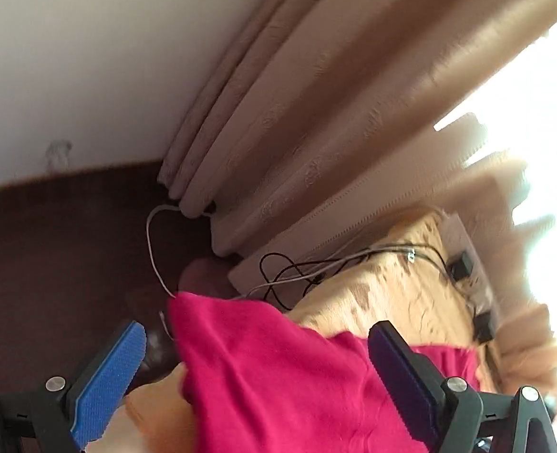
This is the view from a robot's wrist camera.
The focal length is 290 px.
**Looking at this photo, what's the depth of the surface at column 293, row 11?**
It's roughly 51.6 centimetres from the lens.

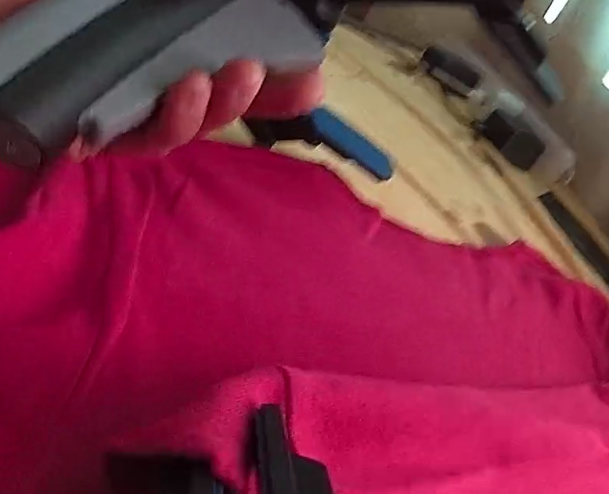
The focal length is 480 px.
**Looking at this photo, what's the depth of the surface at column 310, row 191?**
It's roughly 24.8 centimetres from the lens.

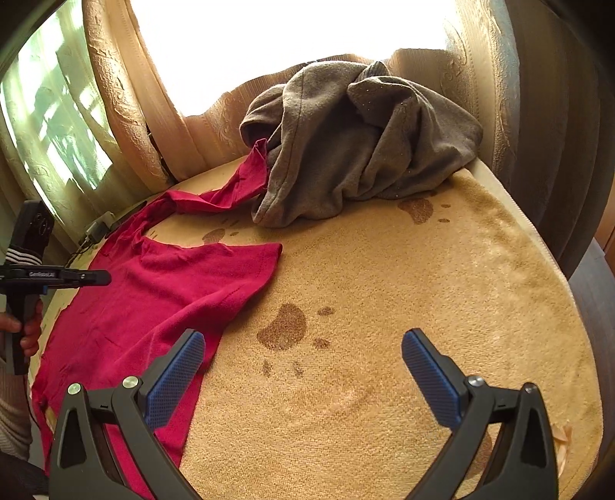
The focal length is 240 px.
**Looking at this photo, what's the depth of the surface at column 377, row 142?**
It's roughly 23.2 centimetres from the lens.

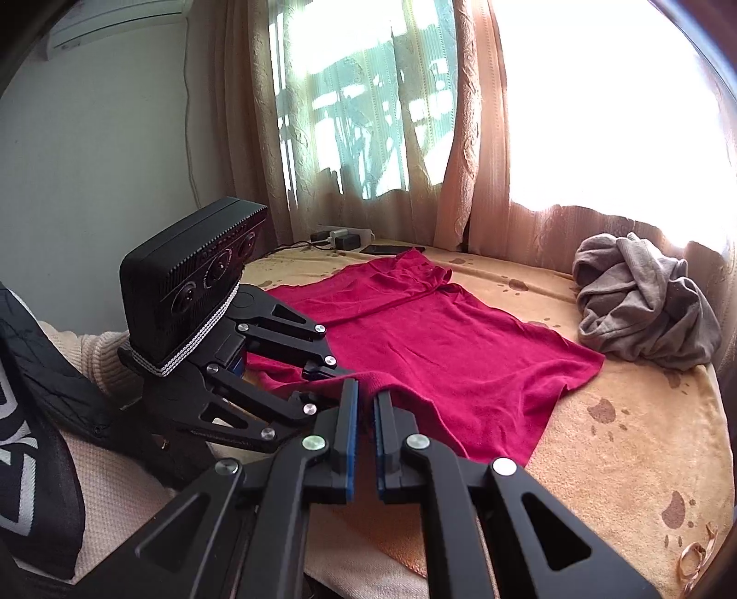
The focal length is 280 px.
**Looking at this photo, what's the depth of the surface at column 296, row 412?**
It's roughly 13.2 centimetres from the lens.

